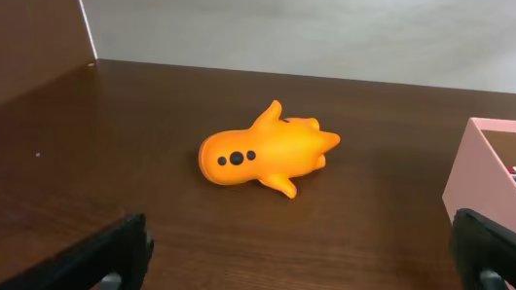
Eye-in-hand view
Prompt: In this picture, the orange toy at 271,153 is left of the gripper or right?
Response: Left, judging by the image.

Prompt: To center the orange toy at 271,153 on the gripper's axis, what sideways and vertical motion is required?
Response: Move the gripper 0.033 metres to the left and 0.104 metres down.

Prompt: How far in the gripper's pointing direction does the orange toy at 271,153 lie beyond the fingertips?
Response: 0.202 metres.

